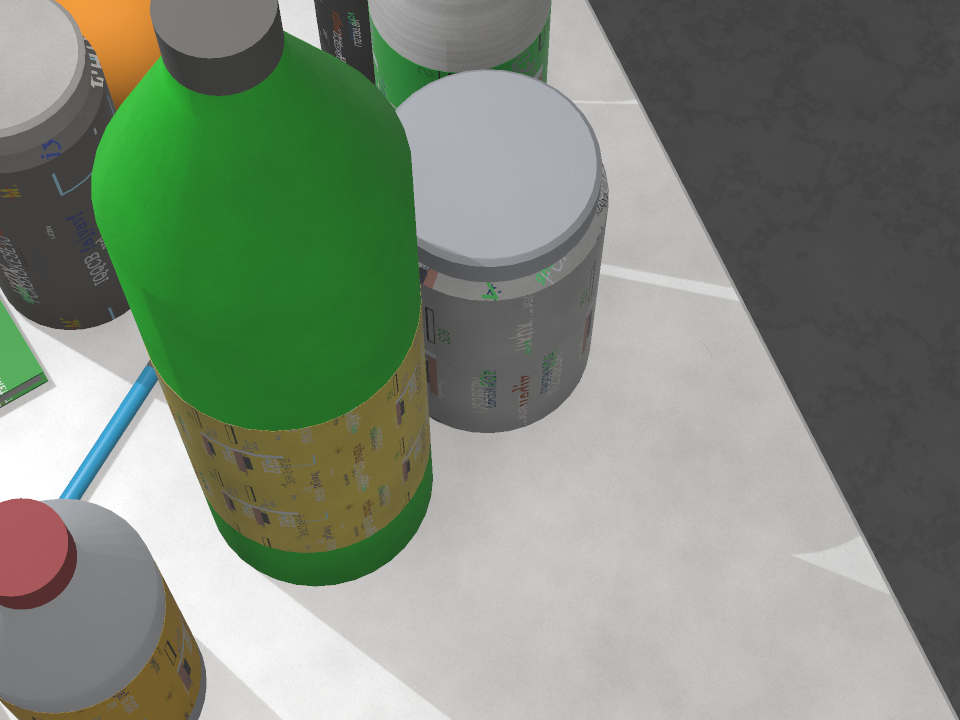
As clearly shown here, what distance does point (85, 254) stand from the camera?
0.682 m

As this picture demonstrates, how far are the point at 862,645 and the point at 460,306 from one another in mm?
207

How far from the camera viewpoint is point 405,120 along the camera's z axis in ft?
2.009

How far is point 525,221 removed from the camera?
0.596 meters

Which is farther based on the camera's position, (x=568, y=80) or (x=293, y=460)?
(x=568, y=80)

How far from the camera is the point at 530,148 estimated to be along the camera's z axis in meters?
0.608

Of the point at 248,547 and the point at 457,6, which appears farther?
the point at 248,547

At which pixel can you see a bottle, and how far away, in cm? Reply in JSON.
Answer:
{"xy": [275, 286], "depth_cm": 47.6}

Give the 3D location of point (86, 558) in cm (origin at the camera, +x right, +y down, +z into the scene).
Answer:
(-11.9, 6.0, 55.1)

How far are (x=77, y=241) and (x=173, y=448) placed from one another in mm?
94

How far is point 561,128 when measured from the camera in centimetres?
61.1

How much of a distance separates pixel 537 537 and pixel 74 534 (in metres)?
0.207

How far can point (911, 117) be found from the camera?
6.085ft

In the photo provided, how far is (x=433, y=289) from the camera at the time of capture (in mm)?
608

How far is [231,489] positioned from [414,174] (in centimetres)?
12.2

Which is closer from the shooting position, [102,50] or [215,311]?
[215,311]

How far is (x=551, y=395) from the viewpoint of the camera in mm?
699

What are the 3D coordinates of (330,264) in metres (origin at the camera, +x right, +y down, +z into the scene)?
(-0.039, -0.025, 0.479)
